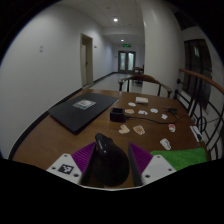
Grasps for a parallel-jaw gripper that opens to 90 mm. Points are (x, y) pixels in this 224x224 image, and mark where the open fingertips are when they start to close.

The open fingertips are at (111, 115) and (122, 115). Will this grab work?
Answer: No

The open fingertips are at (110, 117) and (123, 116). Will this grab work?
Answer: No

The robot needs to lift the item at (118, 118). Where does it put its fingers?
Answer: [[106, 115], [127, 117]]

